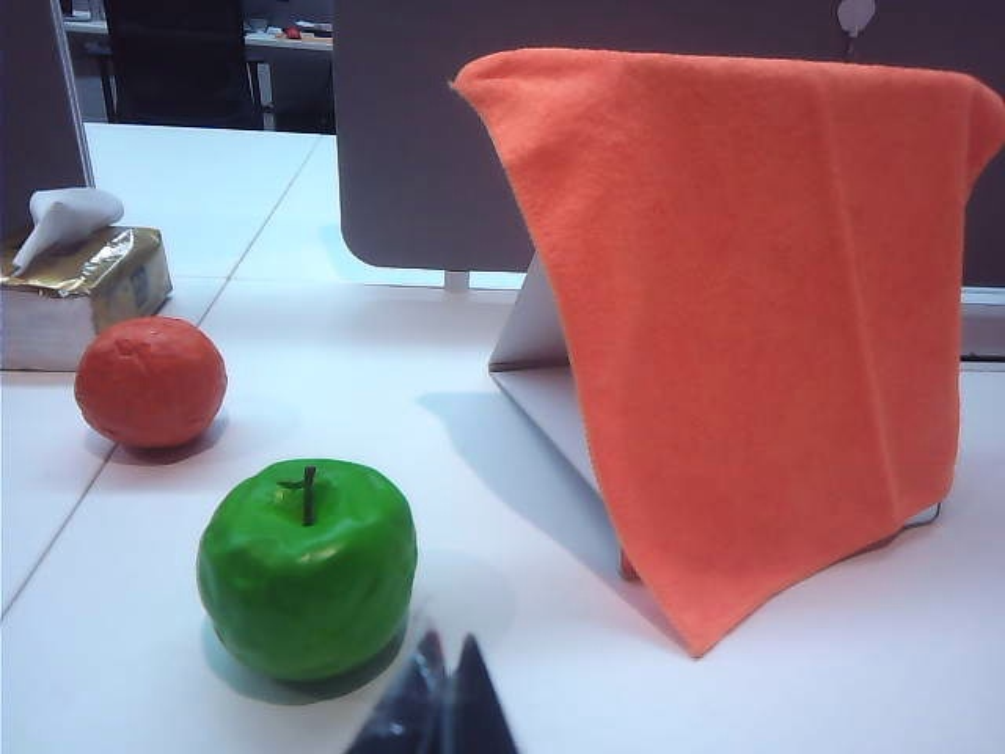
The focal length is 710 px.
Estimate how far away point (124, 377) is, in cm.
35.9
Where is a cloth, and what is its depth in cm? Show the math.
Position in the image: (754, 314)
Edges: (701, 656), (731, 58)
Size in the image = √((731 - 701)² + (656 - 58)²) = 599 px
Physical size ≈ 25.6 cm
Depth = focal length × physical size / size in the image = 710 × 25.6 / 599 = 30.3 cm
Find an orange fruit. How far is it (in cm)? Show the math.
Position in the image: (151, 382)
Edges: (150, 316), (150, 450)
Size in the image = 450 - 316 = 134 px
Physical size ≈ 7.1 cm
Depth = focal length × physical size / size in the image = 710 × 7.1 / 134 = 37.6 cm
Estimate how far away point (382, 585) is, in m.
0.26
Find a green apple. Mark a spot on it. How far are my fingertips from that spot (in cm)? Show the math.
Where the fingertips would meet: pixel (446, 664), depth ≈ 9.5 cm
Green apple: pixel (308, 570), depth ≈ 24.3 cm
Forward = object depth - fingertip depth = 24.3 - 9.5 = 14.8 cm
Right of the fingertips ≈ -6.1 cm
Down from the fingertips ≈ 2.7 cm
Total distance = √(forward² + right² + down²) = √(14.8² + (-6.1)² + 2.7²) = 16.2 cm
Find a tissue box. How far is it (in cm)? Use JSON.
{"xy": [87, 285], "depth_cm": 45.1}
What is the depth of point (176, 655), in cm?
28.0
